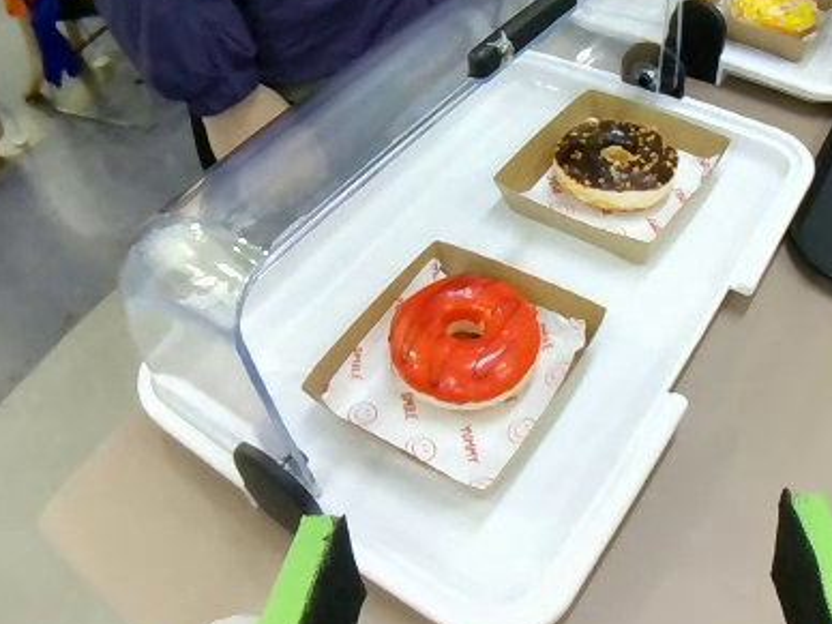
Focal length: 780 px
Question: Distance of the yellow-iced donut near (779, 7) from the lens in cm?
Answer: About 72 cm

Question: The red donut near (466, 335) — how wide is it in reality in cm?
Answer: About 9 cm

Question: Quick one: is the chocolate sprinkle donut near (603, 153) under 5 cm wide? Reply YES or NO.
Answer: NO

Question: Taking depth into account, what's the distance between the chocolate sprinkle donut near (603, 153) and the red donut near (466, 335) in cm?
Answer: About 20 cm

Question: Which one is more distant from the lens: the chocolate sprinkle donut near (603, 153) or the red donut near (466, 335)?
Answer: The chocolate sprinkle donut

